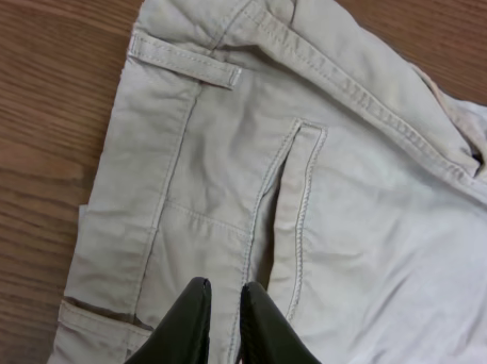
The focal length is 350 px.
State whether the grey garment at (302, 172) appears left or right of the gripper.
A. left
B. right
B
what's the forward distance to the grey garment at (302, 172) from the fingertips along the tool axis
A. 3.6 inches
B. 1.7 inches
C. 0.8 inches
A
